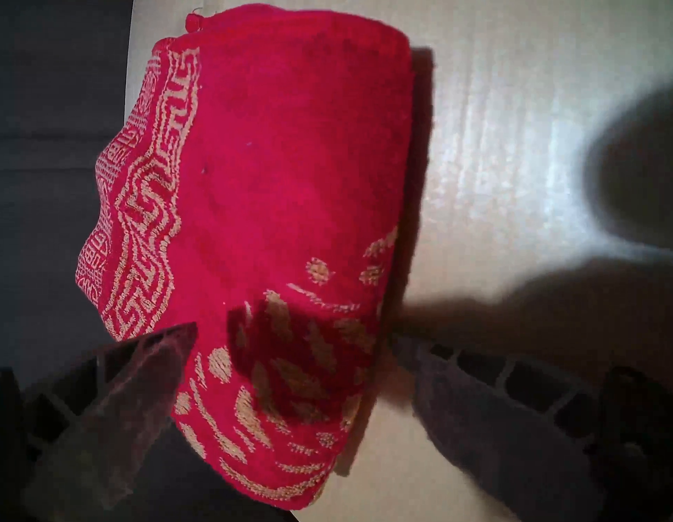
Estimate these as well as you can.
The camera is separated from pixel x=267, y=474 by 4.7 inches.
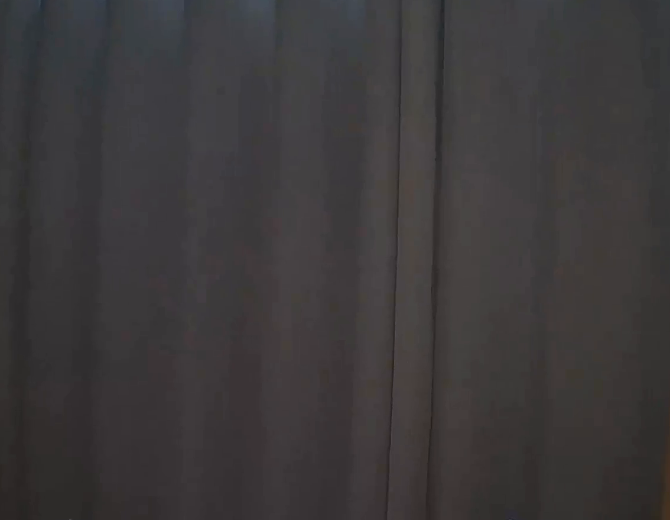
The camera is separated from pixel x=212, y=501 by 47.1 inches.
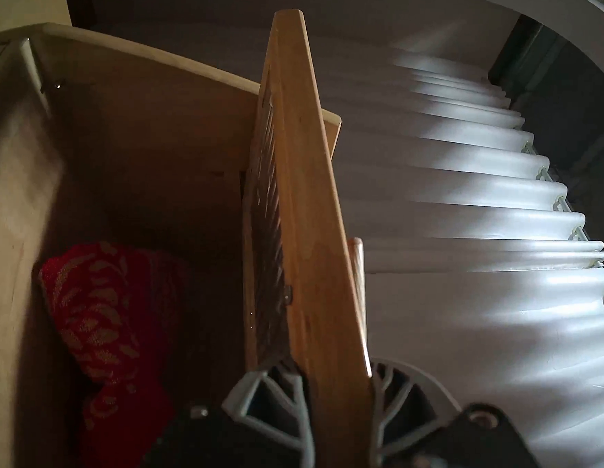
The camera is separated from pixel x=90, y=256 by 9.5 inches.
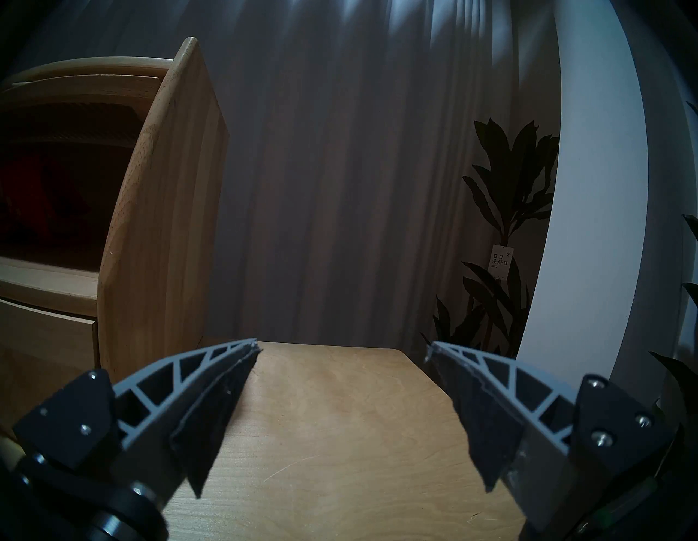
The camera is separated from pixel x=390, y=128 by 44.1 inches.
